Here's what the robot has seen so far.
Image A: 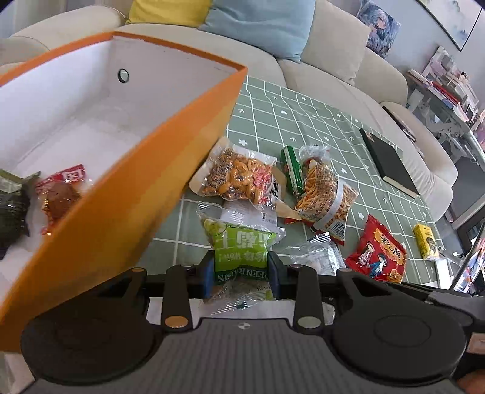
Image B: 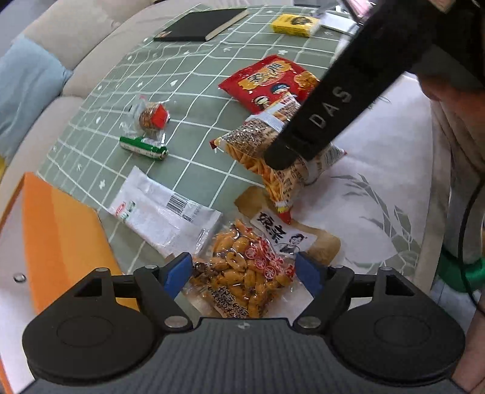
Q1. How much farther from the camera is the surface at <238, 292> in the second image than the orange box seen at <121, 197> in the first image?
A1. 5.1cm

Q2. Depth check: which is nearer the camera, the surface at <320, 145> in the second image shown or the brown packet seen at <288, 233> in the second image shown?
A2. the surface at <320, 145> in the second image shown

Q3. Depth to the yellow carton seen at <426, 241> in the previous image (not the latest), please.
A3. 32.6cm

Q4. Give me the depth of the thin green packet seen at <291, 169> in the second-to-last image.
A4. 29.6cm

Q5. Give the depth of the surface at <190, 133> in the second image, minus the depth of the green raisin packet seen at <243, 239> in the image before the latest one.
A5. 11.7cm

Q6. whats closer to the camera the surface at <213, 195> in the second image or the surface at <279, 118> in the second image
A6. the surface at <279, 118> in the second image

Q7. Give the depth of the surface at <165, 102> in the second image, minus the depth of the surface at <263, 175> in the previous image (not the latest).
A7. 4.7cm

